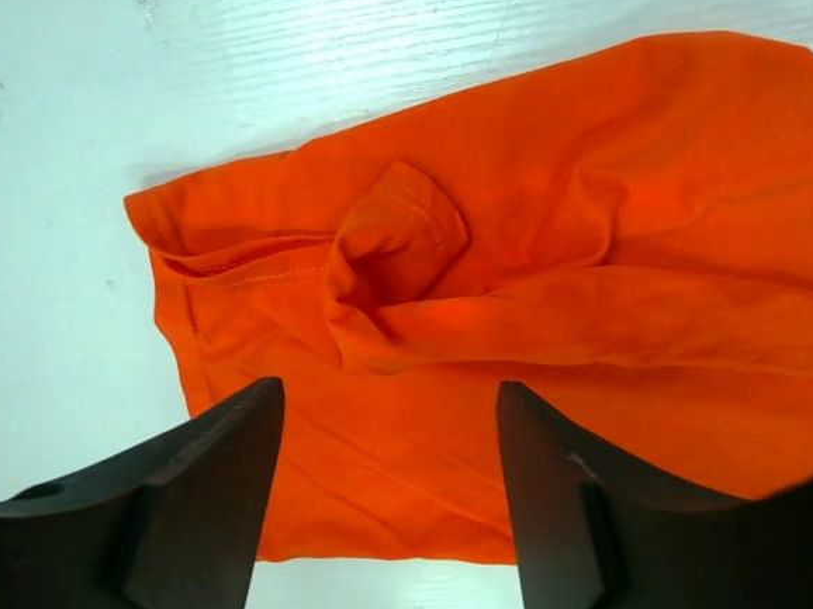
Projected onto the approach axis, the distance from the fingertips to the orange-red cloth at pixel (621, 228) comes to 3.6 inches.
